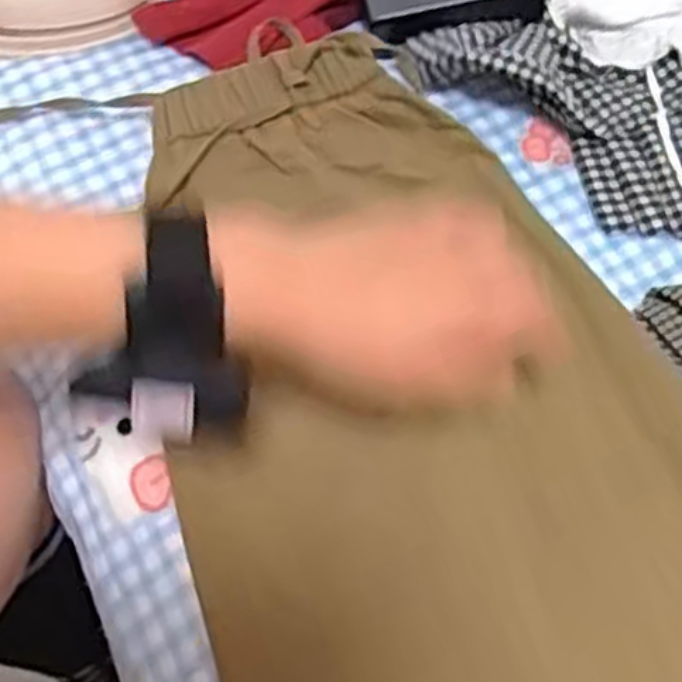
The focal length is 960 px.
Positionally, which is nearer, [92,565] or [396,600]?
[396,600]

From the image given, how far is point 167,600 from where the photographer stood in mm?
539

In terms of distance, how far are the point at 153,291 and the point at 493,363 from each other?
15.0cm

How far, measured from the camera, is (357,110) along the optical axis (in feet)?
1.978

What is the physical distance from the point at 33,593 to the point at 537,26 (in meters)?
0.587

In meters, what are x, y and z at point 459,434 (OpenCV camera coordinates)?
(0.061, 0.047, 0.491)

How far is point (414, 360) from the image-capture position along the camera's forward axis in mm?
413

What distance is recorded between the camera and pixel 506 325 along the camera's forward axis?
0.427m

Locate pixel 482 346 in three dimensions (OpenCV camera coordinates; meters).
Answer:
(0.062, 0.002, 0.422)

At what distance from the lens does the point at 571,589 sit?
481 millimetres

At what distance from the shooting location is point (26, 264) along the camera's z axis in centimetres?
36.0

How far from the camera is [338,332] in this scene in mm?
398

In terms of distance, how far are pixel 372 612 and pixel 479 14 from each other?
0.415 meters

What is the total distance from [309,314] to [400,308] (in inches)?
1.55

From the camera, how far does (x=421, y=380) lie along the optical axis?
0.422 metres

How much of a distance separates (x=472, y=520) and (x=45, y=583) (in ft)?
1.489

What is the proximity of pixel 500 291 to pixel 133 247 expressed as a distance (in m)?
0.162

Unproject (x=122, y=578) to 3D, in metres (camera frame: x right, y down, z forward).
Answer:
(-0.117, 0.127, 0.557)

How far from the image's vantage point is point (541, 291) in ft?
1.492

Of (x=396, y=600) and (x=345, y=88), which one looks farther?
(x=345, y=88)
